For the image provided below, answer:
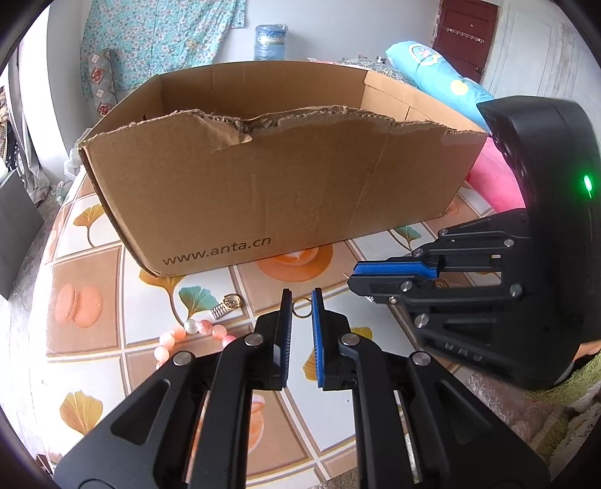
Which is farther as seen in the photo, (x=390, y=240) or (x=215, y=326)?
(x=390, y=240)

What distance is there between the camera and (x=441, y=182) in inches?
7.00

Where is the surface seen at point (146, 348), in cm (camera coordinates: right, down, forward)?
(-10.2, 7.1, 11.3)

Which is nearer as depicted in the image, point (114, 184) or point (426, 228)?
point (114, 184)

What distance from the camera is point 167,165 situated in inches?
3.46

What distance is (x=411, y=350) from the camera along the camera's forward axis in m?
0.134

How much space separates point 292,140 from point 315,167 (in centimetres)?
2.3

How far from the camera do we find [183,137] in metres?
0.081

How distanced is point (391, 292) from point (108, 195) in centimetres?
16.4

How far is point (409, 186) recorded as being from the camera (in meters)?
0.165

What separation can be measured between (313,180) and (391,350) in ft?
0.394

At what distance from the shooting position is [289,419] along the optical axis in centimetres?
10.1

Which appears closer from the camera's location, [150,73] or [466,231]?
[466,231]

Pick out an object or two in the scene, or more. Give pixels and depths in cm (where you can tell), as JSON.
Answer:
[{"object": "open cardboard box", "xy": [284, 180], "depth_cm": 12.1}, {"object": "gold ring", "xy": [302, 307]}, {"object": "pink cushion", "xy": [492, 180], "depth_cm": 27.6}, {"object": "blue pillow", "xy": [439, 75], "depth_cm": 48.4}, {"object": "pink bead bracelet", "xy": [204, 327]}, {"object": "gold-faced watch", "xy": [225, 305], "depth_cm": 14.3}]

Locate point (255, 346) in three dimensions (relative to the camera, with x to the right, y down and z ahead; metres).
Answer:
(-0.017, 0.038, 0.075)

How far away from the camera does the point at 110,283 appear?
13.5 cm

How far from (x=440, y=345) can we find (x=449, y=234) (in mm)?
84

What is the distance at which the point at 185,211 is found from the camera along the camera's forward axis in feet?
0.367
